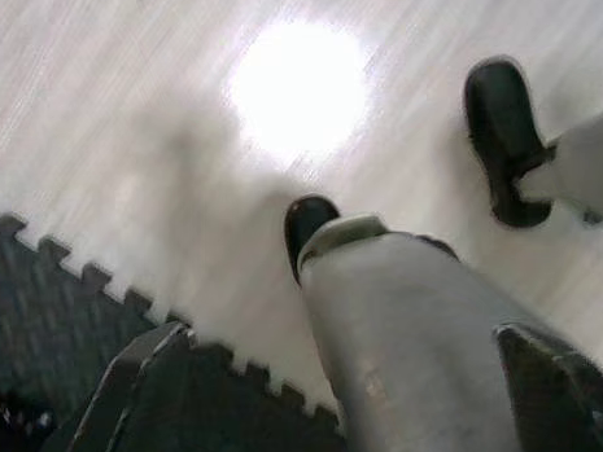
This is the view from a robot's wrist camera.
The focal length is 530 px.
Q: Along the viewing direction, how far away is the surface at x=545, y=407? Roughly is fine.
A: Roughly 9 cm.
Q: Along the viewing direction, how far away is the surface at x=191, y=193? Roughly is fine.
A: Roughly 59 cm.
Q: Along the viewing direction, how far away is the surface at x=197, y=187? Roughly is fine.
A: Roughly 59 cm.
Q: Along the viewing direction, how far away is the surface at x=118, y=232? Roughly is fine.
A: Roughly 59 cm.
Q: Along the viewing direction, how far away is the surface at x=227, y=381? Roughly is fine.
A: Roughly 59 cm.
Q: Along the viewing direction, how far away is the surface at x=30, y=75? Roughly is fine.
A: Roughly 55 cm.
